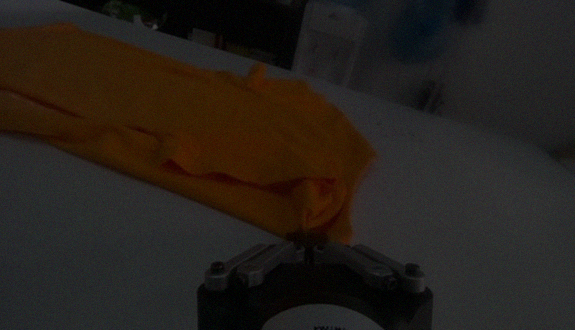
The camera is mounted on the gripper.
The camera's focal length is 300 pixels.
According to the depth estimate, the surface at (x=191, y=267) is 18.2 cm from the camera.
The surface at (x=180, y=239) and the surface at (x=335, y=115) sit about 27.5 cm from each other.
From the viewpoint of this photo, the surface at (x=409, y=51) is 141.9 cm away.
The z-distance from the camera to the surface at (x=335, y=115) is 40.4 cm.
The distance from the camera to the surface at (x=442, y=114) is 187.8 cm.
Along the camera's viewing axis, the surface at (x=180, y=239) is 19.6 cm out.
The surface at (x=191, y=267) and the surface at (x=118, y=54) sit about 35.1 cm from each other.
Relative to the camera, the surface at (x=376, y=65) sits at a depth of 178.3 cm.
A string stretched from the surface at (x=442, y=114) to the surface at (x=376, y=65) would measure 53.9 cm.
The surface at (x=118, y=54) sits 39.8 cm from the camera.
